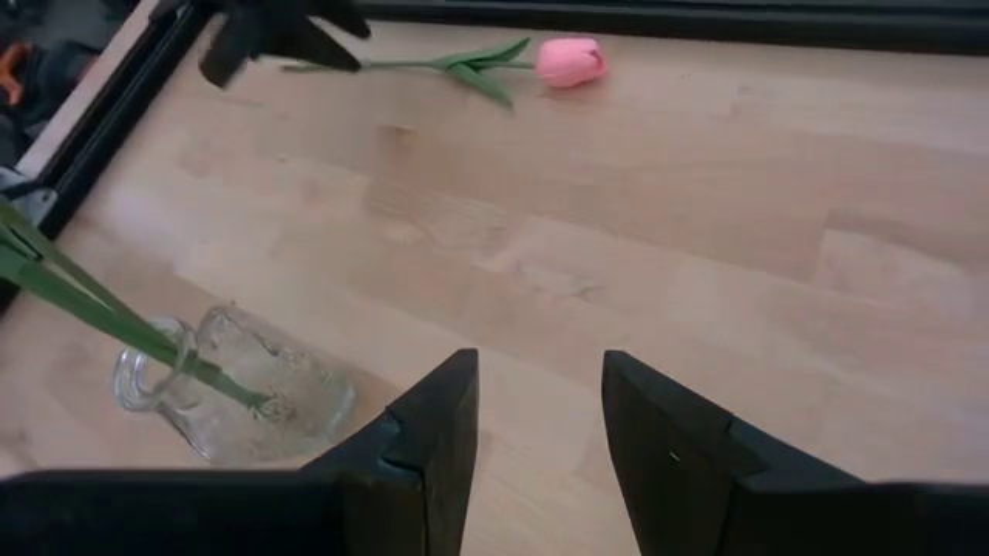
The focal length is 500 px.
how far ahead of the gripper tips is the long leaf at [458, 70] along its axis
About 35.1 cm.
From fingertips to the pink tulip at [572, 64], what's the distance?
About 29.9 cm.
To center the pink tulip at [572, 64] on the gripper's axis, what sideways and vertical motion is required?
Right 4.2 cm, up 7.5 cm.
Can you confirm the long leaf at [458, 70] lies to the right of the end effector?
No.
